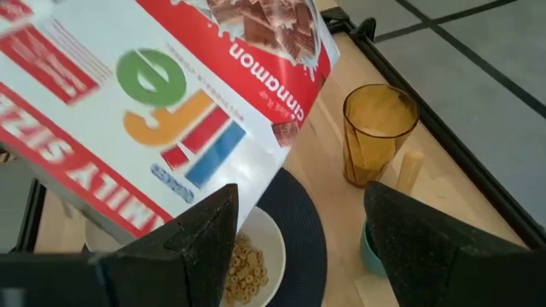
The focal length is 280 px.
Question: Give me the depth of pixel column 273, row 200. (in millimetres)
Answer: I'd say 453 mm.

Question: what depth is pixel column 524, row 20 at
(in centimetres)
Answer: The depth is 193.9 cm.

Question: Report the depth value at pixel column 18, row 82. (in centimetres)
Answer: Maybe 17.0 cm.

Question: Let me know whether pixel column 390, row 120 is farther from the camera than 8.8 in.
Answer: Yes.

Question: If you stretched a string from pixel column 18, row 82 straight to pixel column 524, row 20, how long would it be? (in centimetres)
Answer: approx 277.0 cm

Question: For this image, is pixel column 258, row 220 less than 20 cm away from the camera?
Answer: No.

